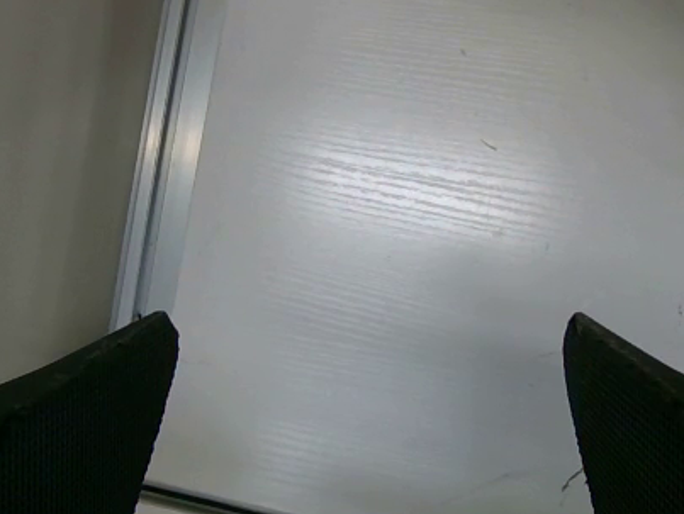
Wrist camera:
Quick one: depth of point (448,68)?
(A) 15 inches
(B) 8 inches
A
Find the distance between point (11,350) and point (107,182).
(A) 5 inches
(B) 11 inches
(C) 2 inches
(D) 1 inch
A
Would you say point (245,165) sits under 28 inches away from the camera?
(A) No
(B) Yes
B
